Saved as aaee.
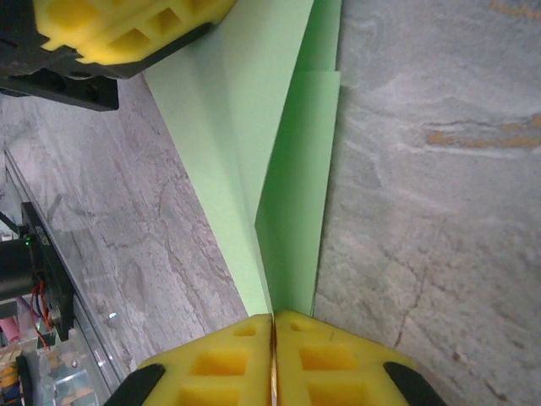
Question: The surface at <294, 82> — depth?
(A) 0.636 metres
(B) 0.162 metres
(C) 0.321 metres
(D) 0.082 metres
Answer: (D)

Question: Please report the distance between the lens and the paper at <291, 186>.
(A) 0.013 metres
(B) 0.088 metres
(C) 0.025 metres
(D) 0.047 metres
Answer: (B)

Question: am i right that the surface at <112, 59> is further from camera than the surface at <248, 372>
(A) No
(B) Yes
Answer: (B)

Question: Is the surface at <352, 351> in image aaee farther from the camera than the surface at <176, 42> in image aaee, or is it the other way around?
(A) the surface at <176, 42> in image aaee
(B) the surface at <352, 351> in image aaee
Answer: (A)

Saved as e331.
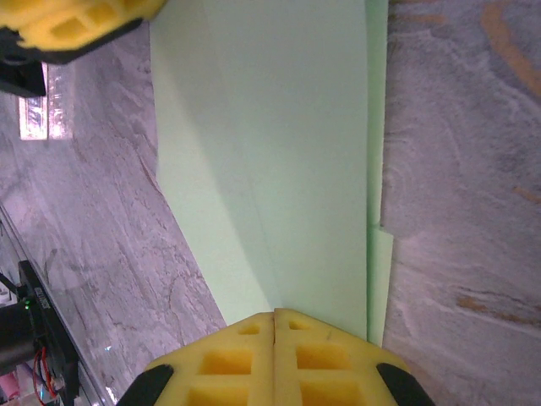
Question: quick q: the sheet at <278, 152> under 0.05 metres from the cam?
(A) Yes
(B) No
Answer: (B)

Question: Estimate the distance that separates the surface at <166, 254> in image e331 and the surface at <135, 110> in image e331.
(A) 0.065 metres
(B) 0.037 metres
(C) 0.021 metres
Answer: (A)

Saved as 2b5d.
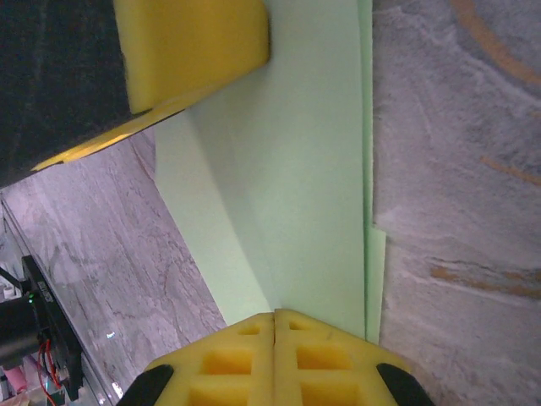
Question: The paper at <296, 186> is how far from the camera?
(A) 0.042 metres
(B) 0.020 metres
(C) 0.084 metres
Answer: (C)

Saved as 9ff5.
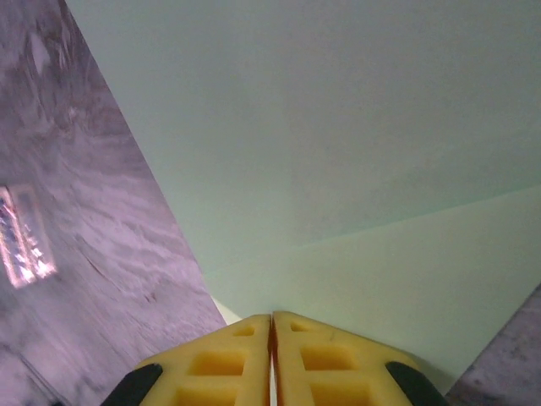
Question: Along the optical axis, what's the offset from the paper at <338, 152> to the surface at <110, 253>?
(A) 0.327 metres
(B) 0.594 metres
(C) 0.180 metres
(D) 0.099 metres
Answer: (D)

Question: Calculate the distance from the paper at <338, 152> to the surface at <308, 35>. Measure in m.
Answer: 0.023 metres

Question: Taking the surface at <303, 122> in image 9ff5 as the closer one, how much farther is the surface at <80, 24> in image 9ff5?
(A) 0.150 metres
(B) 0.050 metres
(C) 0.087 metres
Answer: (B)

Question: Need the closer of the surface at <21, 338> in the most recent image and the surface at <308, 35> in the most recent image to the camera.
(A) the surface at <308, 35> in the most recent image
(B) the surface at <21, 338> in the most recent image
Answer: (A)

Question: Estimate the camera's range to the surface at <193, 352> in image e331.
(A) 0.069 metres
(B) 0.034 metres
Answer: (A)

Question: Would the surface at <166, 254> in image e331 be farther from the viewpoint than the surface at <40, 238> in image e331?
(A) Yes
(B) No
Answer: (B)

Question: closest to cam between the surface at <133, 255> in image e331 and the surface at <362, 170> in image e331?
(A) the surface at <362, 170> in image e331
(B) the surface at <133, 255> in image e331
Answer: (A)

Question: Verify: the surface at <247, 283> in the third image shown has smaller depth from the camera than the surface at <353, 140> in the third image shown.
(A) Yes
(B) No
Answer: (B)

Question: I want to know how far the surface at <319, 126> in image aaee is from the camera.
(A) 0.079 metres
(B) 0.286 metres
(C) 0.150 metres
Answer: (A)

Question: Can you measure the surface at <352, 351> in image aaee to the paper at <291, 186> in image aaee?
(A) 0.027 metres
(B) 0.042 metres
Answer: (B)

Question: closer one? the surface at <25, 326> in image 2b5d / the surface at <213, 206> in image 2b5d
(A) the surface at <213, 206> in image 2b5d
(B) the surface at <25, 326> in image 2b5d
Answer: (A)

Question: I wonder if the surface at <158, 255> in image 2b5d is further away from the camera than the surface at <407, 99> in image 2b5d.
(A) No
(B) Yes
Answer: (B)

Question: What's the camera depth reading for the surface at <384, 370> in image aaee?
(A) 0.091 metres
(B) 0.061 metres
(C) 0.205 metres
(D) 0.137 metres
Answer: (B)

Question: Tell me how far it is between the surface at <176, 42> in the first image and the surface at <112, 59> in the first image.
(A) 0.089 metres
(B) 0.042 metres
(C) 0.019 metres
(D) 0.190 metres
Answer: (C)

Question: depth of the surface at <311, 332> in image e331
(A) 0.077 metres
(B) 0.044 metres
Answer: (A)

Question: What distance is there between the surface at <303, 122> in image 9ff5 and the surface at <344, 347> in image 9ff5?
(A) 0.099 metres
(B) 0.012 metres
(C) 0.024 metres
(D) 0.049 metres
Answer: (D)

